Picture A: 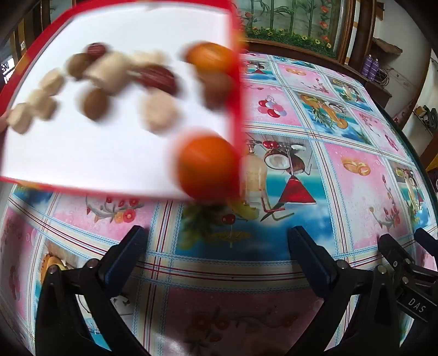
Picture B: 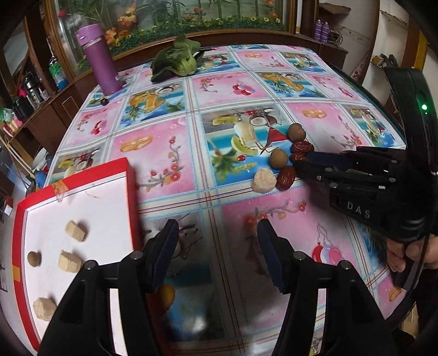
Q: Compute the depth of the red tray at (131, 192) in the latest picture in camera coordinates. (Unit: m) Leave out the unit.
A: 0.159
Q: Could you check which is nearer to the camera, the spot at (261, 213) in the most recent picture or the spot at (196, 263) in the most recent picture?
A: spot at (196, 263) in the most recent picture
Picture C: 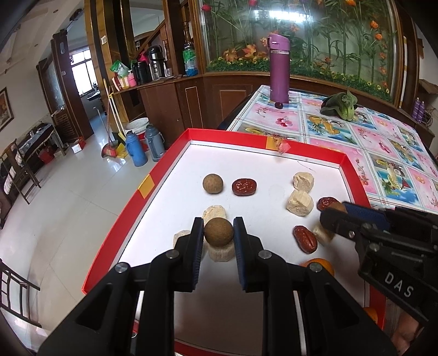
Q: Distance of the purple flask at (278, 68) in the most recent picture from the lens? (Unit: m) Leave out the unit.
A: 0.388
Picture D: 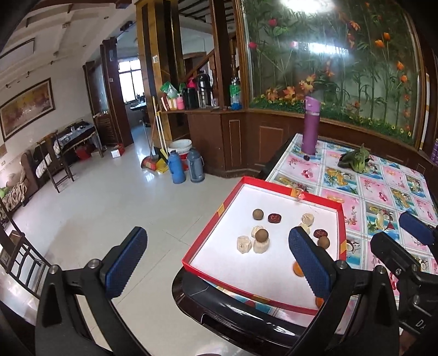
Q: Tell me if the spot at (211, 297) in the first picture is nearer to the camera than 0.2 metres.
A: yes
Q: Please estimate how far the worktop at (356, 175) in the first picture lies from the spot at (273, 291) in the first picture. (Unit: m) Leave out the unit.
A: 0.154
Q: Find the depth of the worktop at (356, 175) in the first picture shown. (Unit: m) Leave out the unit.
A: 0.143
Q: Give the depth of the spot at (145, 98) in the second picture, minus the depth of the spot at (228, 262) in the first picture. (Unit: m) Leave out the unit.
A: 0.190
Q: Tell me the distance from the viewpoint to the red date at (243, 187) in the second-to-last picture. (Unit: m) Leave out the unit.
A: 0.183
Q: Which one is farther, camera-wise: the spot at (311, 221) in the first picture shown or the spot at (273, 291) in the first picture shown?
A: spot at (311, 221) in the first picture shown
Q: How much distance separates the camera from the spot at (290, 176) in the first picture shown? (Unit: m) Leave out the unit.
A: 0.141
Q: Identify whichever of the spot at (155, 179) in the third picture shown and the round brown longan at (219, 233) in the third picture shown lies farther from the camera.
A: spot at (155, 179) in the third picture shown
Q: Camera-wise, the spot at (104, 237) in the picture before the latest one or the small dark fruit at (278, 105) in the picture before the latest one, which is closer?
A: small dark fruit at (278, 105) in the picture before the latest one
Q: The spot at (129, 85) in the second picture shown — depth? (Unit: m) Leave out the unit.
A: 0.348
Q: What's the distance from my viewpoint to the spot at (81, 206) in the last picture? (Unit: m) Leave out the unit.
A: 1.589
